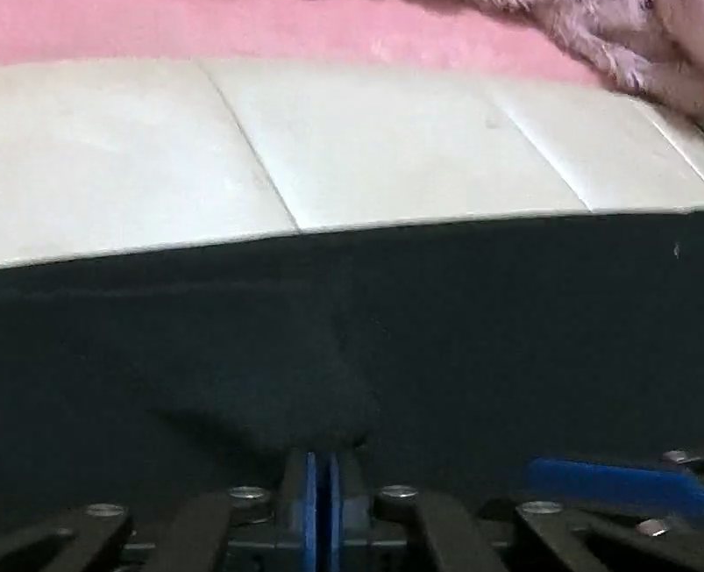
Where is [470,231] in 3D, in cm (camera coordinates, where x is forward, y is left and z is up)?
(28.3, -5.2, 2.4)

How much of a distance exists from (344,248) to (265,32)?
0.629 ft

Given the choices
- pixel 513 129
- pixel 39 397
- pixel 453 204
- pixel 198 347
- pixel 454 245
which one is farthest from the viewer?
pixel 513 129

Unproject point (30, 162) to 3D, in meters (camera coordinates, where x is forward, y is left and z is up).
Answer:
(0.247, 0.135, 0.053)

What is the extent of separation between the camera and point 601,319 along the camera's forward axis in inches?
11.19

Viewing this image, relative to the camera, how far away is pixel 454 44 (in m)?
0.462

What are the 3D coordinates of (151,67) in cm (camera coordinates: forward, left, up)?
(31.6, 10.4, 11.5)

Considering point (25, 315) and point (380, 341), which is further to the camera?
point (380, 341)

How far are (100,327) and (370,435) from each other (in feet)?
0.309

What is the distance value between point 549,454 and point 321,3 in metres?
0.327

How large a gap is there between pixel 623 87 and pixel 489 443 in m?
0.449

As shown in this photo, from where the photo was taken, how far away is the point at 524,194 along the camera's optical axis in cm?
35.8

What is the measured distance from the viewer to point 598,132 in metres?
0.454

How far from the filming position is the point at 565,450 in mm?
240

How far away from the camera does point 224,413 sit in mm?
192

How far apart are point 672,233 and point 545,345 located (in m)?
0.144

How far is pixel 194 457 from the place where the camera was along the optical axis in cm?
18.3

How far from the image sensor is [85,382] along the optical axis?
0.181m

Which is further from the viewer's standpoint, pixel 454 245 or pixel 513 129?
pixel 513 129

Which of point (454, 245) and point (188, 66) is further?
point (188, 66)

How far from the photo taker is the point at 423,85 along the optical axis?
0.398 metres

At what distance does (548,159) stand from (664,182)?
0.394ft

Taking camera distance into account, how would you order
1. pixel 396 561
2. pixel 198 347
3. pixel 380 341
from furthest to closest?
1. pixel 380 341
2. pixel 198 347
3. pixel 396 561
